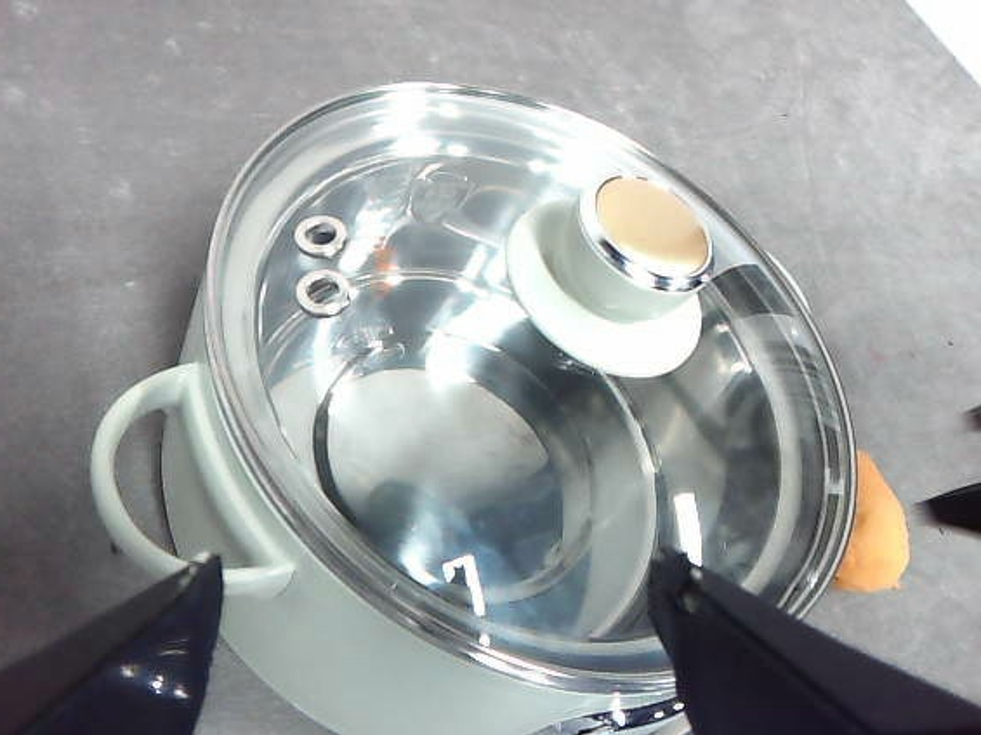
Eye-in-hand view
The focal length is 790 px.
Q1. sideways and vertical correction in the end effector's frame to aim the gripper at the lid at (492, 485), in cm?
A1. right by 2.6, then down by 9.3

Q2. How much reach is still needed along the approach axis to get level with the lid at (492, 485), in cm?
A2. 23.1

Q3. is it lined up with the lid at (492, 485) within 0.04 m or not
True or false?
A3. false

